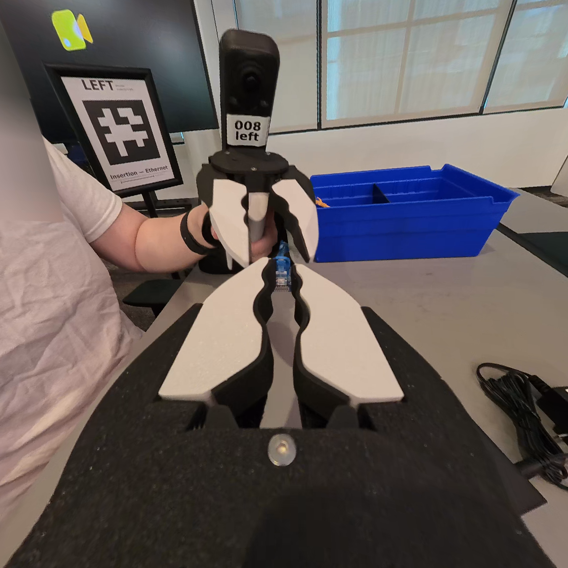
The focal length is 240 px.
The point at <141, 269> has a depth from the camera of 0.433 meters.
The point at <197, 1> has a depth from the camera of 1.891 meters.
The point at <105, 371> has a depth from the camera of 0.316 meters.
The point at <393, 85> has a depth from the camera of 2.263 meters.
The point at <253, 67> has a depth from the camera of 0.178 meters.
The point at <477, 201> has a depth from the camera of 0.329 meters.
